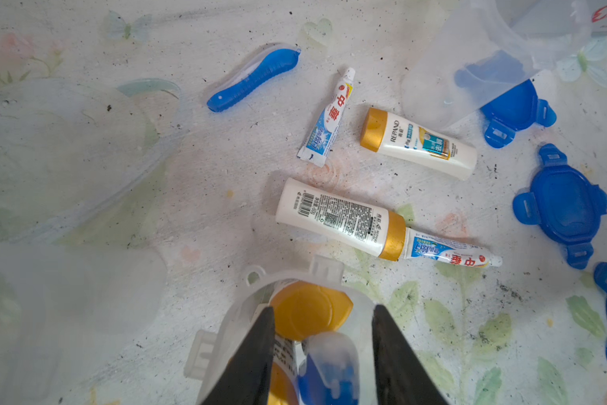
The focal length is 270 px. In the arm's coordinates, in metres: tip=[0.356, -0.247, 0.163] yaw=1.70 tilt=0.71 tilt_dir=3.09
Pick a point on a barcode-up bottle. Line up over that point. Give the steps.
Barcode-up bottle: pixel (337, 216)
Where the gripper would land: (316, 301)
Gap right in the picture ~ 0.029 m
Gap up in the picture ~ 0.045 m
Picture right, in the arm's axes = (cos(yaw), sin(yaw)) = (cos(1.70), sin(1.70)) = (-0.129, 0.992)
Picture up, in the arm's axes = (-sin(yaw), cos(yaw)) = (-0.992, -0.129)
Move = gap right * picture right + gap up * picture up = 0.029 * (-0.129, 0.992) + 0.045 * (-0.992, -0.129) = (-0.048, 0.023) m
Goal = tip + move = (0.356, -0.247) + (-0.048, 0.023) = (0.308, -0.224) m
Length of the move = sqrt((-0.048)**2 + 0.023**2) = 0.053 m
Lined up before the move (within 0.02 m)? 0.053 >= 0.02, so no
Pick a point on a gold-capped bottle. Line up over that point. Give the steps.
Gold-capped bottle: pixel (305, 313)
Where the gripper would land: (316, 301)
Gap right in the picture ~ -0.005 m
Gap up in the picture ~ -0.005 m
Picture right, in the arm's axes = (cos(yaw), sin(yaw)) = (cos(1.70), sin(1.70)) = (-0.129, 0.992)
Picture up, in the arm's axes = (-sin(yaw), cos(yaw)) = (-0.992, -0.129)
Move = gap right * picture right + gap up * picture up = -0.005 * (-0.129, 0.992) + (-0.005) * (-0.992, -0.129) = (0.006, -0.004) m
Goal = tip + move = (0.356, -0.247) + (0.006, -0.004) = (0.362, -0.251) m
Length of the move = sqrt(0.006**2 + (-0.004)**2) = 0.007 m
Lined up before the move (within 0.02 m)? 0.007 < 0.02, so yes
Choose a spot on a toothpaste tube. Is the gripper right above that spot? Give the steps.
Toothpaste tube: pixel (451, 254)
Where the gripper would land: (316, 301)
Gap right in the picture ~ 0.139 m
Gap up in the picture ~ 0.013 m
Picture right, in the arm's axes = (cos(yaw), sin(yaw)) = (cos(1.70), sin(1.70)) = (-0.129, 0.992)
Picture up, in the arm's axes = (-sin(yaw), cos(yaw)) = (-0.992, -0.129)
Move = gap right * picture right + gap up * picture up = 0.139 * (-0.129, 0.992) + 0.013 * (-0.992, -0.129) = (-0.031, 0.136) m
Goal = tip + move = (0.356, -0.247) + (-0.031, 0.136) = (0.325, -0.111) m
Length of the move = sqrt((-0.031)**2 + 0.136**2) = 0.139 m
Lined up (within 0.02 m)? 0.139 >= 0.02, so no
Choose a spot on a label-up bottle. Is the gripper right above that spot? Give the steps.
Label-up bottle: pixel (419, 144)
Where the gripper would land: (316, 301)
Gap right in the picture ~ 0.111 m
Gap up in the picture ~ 0.111 m
Picture right, in the arm's axes = (cos(yaw), sin(yaw)) = (cos(1.70), sin(1.70)) = (-0.129, 0.992)
Picture up, in the arm's axes = (-sin(yaw), cos(yaw)) = (-0.992, -0.129)
Move = gap right * picture right + gap up * picture up = 0.111 * (-0.129, 0.992) + 0.111 * (-0.992, -0.129) = (-0.124, 0.096) m
Goal = tip + move = (0.356, -0.247) + (-0.124, 0.096) = (0.232, -0.151) m
Length of the move = sqrt((-0.124)**2 + 0.096**2) = 0.157 m
Lined up (within 0.02 m)? 0.157 >= 0.02, so no
